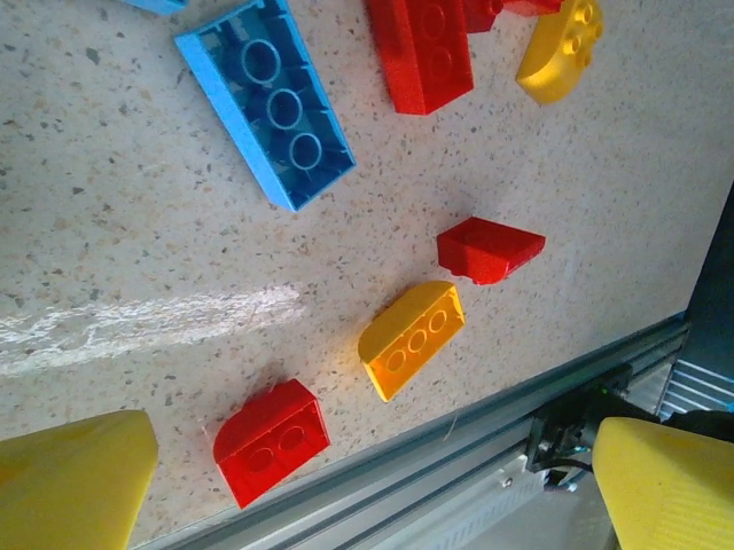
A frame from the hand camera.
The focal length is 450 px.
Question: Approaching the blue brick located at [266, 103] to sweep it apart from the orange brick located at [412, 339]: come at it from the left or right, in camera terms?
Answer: Right

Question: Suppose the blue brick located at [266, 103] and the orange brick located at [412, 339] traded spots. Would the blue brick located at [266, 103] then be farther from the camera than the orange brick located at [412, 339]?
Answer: Yes

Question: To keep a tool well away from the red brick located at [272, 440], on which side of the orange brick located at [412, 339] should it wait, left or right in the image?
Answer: Right

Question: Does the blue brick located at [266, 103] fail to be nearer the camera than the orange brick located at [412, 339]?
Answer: No

